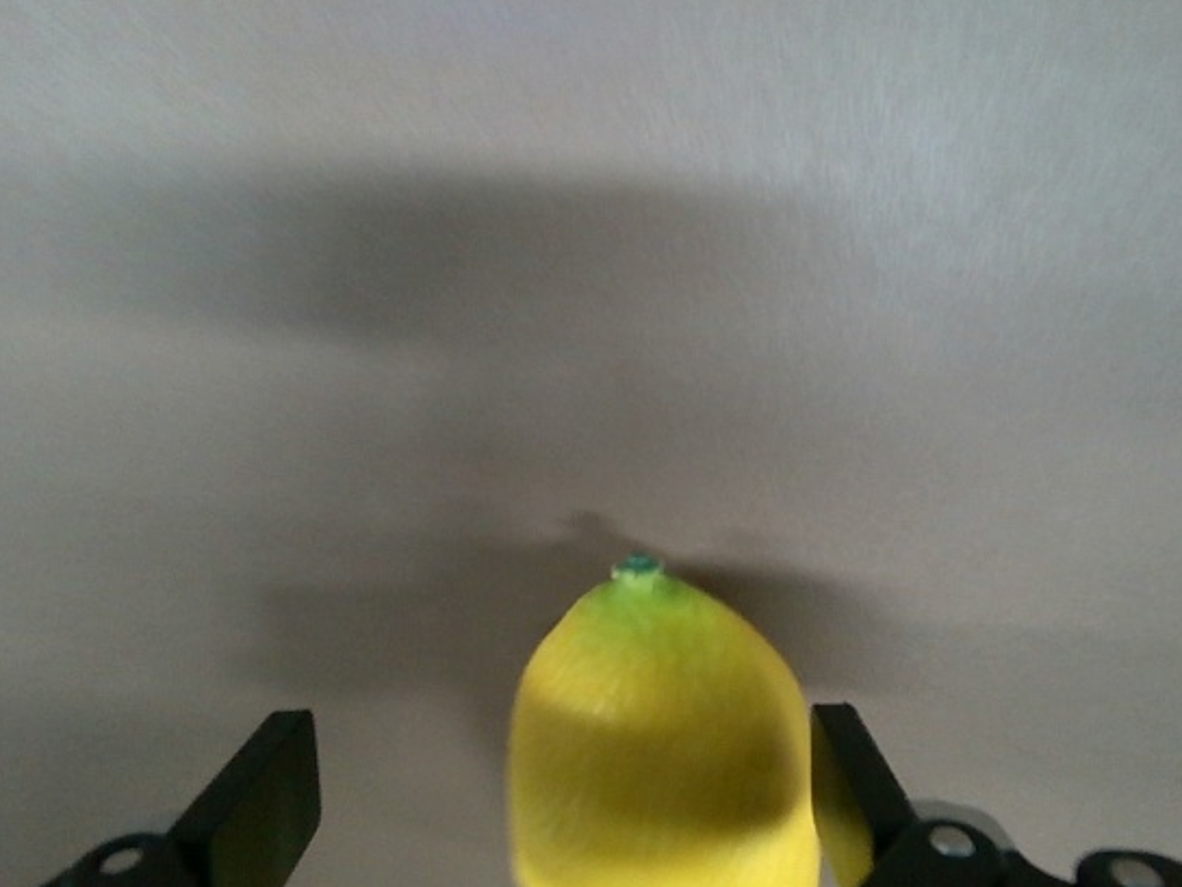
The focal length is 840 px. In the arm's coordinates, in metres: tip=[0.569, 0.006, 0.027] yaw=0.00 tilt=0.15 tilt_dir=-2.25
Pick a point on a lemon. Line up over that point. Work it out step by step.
Lemon: at (662, 807)
Where the gripper would land: (565, 716)
Error right in the picture ≈ 0.020 m
Error up in the picture ≈ -0.001 m
Picture right, in the arm's axes = (cos(yaw), sin(yaw)) = (cos(0.00), sin(0.00)) = (1.000, 0.000)
Picture up, in the arm's axes = (-sin(yaw), cos(yaw)) = (0.000, 1.000)
Move = error right × picture right + error up × picture up = 0.020 × (1.000, 0.000) + (-0.001) × (0.000, 1.000) = (0.020, -0.001) m
Target = tip + move = (0.569, 0.006) + (0.020, -0.001) = (0.589, 0.005) m
Length of the move = √(0.020² + (-0.001)²) = 0.02002 m
Already lined up (within 0.02 m)? 0.02002 ≥ 0.02, so no
